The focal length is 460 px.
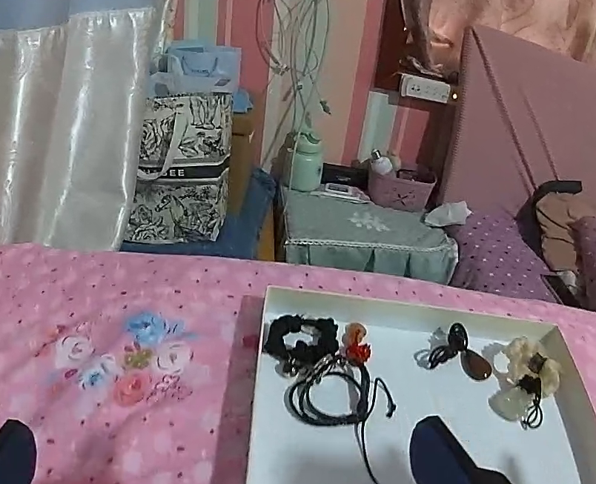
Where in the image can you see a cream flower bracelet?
(528, 362)

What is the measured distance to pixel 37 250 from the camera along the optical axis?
1.517 feet

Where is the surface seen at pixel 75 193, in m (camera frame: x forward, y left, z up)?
(0.693, 0.362, 0.087)

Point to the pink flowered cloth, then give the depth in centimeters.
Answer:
(87,432), 28.2 centimeters

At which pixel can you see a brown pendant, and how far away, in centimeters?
(477, 369), 41.1 centimeters

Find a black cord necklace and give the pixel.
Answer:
(332, 399)

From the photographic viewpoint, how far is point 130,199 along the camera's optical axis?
2.427 ft

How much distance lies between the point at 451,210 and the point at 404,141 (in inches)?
10.33

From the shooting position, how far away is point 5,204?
52.9cm

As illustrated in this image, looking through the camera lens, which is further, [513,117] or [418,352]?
[513,117]

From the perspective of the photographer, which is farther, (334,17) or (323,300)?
(334,17)

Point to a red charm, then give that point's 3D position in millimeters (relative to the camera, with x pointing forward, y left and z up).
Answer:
(359, 349), at (400, -56, -94)

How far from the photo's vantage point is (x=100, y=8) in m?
0.58

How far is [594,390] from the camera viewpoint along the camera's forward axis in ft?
1.35

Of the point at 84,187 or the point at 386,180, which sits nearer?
the point at 84,187

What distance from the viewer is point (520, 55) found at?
112.3 centimetres

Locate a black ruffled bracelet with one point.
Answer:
(299, 336)

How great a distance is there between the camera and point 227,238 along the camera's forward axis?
3.371 feet

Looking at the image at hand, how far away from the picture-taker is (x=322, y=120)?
1.30 meters

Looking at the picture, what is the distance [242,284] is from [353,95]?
957 millimetres

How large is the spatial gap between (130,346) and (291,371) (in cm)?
13.9

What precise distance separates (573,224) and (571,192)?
0.437 feet

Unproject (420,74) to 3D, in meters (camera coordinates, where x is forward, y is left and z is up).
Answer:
(1.223, -0.360, 0.479)
